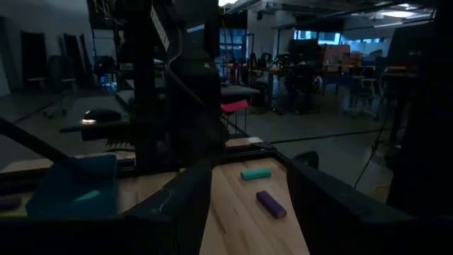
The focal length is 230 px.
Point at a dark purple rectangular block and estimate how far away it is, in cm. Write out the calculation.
Pixel: (271, 205)
Edge pixels: (258, 191), (283, 217)
Size in the image = √((283 - 258)² + (217 - 191)²) = 36 px
Actual size ≈ 7.5 cm
Depth = focal length · actual size / size in the image = 230 · 7.5 / 36 = 47.9 cm
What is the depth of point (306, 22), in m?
5.028
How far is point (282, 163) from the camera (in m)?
0.651
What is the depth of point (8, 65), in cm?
435.8
